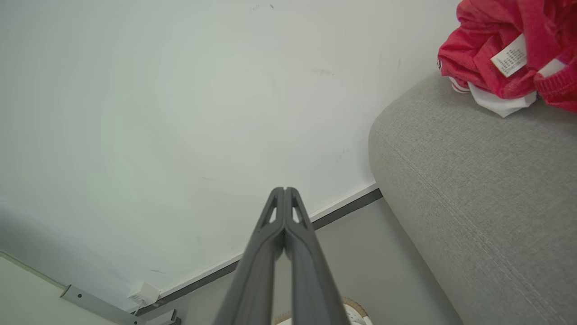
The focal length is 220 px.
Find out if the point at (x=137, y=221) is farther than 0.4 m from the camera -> yes
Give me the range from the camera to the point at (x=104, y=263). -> roughly 0.851 m
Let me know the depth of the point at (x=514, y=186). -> roughly 0.188 m
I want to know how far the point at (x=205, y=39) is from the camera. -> roughly 0.464 m
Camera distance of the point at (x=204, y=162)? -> roughly 0.624 m
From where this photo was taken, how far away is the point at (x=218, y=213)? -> roughly 0.729 m
